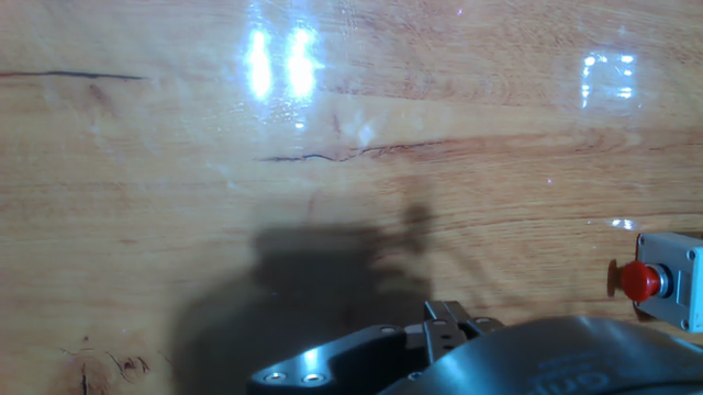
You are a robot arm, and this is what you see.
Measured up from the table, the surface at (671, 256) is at 4.3 centimeters.
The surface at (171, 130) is 0.0 centimeters above the table.
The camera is 41.3 centimeters above the table.
